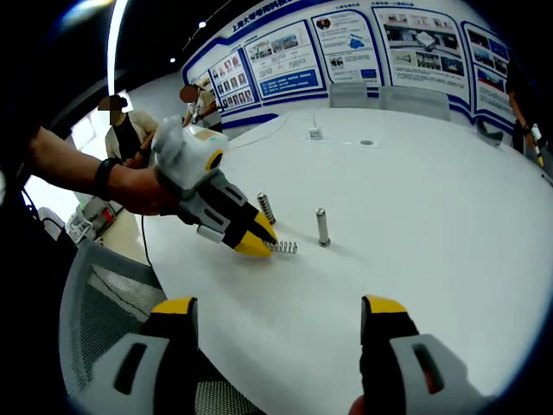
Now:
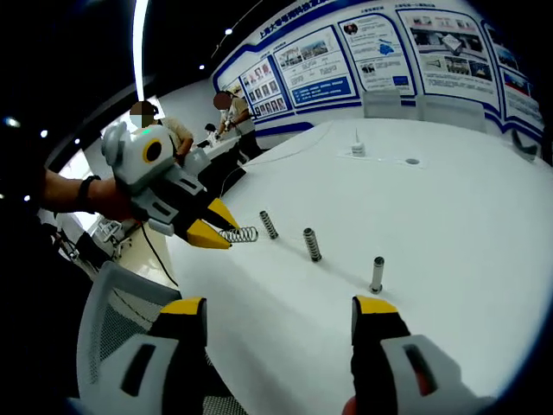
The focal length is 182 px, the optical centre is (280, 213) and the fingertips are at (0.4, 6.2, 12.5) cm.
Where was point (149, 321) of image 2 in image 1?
[123, 298]
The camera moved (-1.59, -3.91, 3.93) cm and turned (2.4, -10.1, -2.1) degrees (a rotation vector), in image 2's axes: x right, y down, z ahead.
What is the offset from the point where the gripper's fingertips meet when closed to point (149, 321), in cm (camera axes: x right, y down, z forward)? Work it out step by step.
Match in image 1: (123, 298)
Lens distortion: too large to triangulate
Depth by eye ≈ 19.9 cm
Right of the camera ≈ -21.3 cm
Down from the camera ≈ 17.4 cm
From the fingertips = (right, down, depth) - fingertips = (-21.3, 17.4, 19.9) - (0.4, 6.2, 12.5) = (-21.7, 11.2, 7.4) cm
Is that point where the fingertips would close? no
